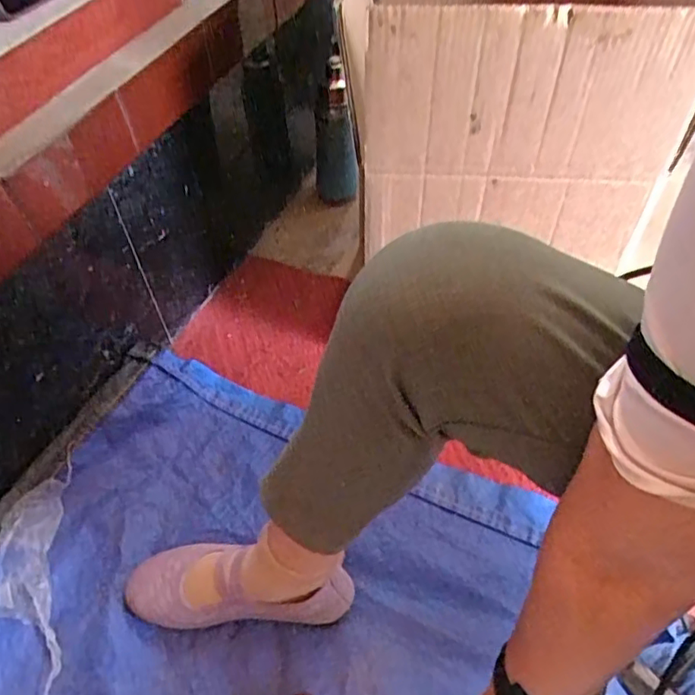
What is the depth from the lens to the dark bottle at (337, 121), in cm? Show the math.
Edges: (334, 36), (338, 205)
Physical span across the line of sight ≈ 28.7 cm
Span in the image = √((338 - 334)² + (205 - 36)²) = 169 px
Focal length ≈ 600 px
Depth = focal length · physical span / span in the image = 600 · 28.7 / 169 = 101.9 cm
